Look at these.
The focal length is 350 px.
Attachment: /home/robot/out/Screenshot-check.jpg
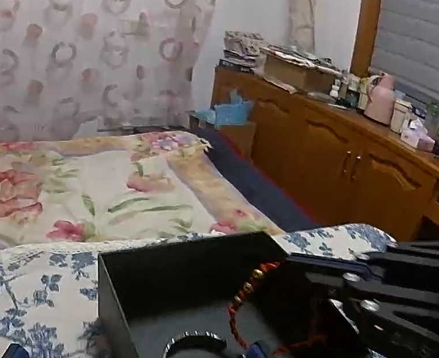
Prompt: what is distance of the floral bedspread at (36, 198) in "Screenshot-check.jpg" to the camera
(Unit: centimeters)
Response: Roughly 85.9 cm

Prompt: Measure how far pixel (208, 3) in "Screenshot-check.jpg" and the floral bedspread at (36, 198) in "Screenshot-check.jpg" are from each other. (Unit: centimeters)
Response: Roughly 169.8 cm

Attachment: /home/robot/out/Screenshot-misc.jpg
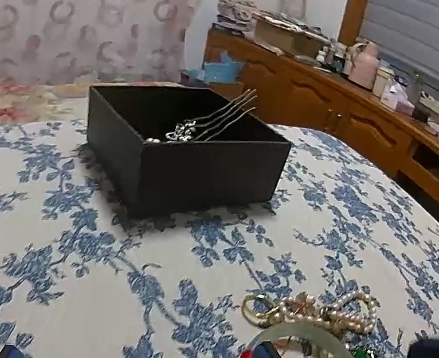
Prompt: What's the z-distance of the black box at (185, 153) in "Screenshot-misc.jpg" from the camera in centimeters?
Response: Roughly 22.9 cm

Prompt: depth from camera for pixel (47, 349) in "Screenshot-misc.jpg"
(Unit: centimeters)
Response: Roughly 13.3 cm

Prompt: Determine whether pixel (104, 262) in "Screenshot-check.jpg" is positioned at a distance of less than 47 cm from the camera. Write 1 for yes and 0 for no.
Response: 1

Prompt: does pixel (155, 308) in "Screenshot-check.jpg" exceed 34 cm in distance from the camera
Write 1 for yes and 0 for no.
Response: 0

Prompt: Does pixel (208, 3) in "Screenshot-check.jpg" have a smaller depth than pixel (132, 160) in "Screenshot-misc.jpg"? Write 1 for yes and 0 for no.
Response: 0

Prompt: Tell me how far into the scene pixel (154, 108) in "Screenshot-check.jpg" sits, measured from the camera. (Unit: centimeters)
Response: Roughly 213.3 cm

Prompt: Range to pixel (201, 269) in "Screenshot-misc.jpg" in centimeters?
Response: Roughly 21.2 cm

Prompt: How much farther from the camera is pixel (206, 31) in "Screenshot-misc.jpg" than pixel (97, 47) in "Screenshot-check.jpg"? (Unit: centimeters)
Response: 50.8 cm

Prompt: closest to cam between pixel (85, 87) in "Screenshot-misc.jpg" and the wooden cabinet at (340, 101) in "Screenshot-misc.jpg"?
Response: Pixel (85, 87) in "Screenshot-misc.jpg"

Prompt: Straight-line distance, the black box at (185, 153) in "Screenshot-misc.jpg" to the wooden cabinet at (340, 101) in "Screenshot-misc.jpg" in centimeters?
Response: Roughly 149.7 cm

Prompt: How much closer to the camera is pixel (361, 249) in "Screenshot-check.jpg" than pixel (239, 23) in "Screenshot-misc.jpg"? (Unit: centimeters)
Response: 173.3 cm

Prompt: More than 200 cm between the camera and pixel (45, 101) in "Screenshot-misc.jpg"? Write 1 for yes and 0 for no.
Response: 0

